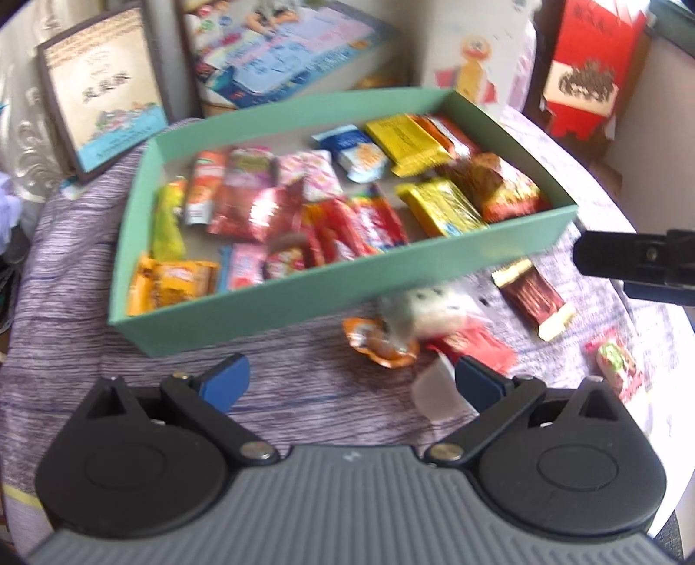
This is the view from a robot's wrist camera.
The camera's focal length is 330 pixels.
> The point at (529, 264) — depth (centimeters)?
Maybe 26.0 cm.
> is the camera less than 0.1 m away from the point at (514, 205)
No.
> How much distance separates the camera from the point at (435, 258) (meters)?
Roughly 0.215 m from the viewpoint.
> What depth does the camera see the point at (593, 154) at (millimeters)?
I'd estimate 875 mm.
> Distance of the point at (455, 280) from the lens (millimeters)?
254 mm, roughly.
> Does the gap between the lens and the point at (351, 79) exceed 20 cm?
Yes.
